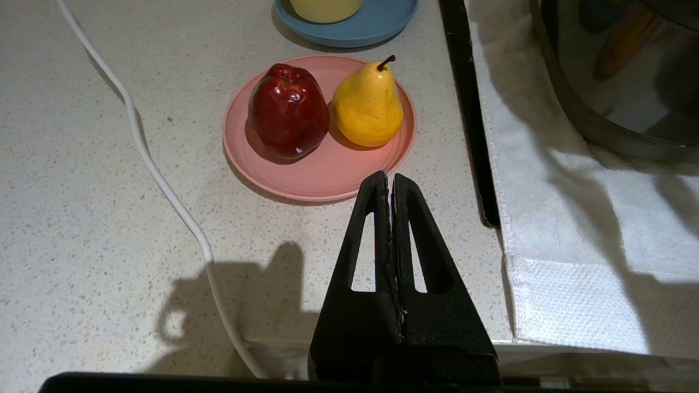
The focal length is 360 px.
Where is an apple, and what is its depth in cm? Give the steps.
Pixel: (287, 107)
Opposite edges: (264, 75), (314, 148)
Apparent size = √((314 - 264)² + (148 - 75)²) = 88 px
Actual size ≈ 7.7 cm
Distance from the camera = focal length × actual size / apparent size = 360 × 7.7 / 88 = 31.5 cm
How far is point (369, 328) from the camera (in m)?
0.076
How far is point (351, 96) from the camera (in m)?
0.319
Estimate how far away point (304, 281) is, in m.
0.290
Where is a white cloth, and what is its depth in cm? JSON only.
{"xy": [600, 209], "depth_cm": 32.2}
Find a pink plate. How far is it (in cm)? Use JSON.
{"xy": [321, 178], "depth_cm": 33.9}
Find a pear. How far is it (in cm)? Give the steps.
Pixel: (367, 107)
Opposite edges: (333, 108), (399, 98)
Apparent size = √((399 - 333)² + (108 - 98)²) = 67 px
Actual size ≈ 6.2 cm
Distance from the camera = focal length × actual size / apparent size = 360 × 6.2 / 67 = 33.3 cm
